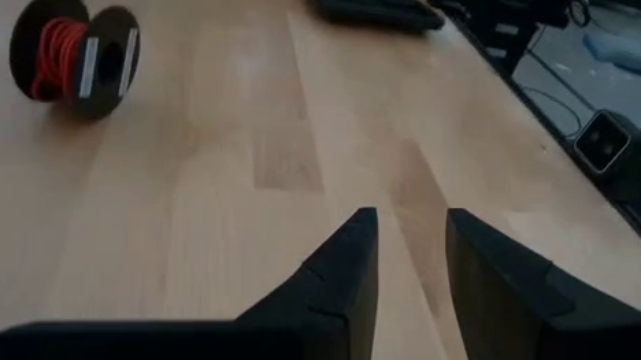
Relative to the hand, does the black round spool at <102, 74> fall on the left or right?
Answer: left
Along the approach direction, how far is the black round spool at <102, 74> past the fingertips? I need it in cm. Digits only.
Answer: 15.4
